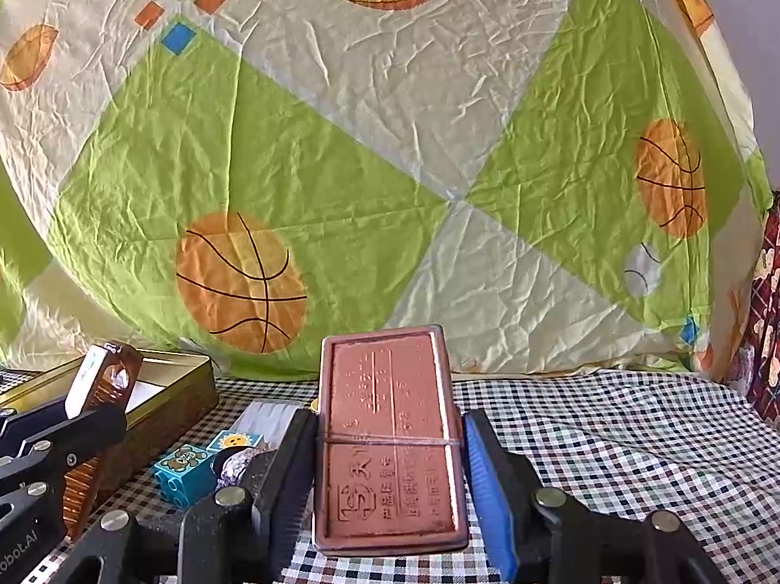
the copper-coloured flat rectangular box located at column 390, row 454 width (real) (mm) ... 41
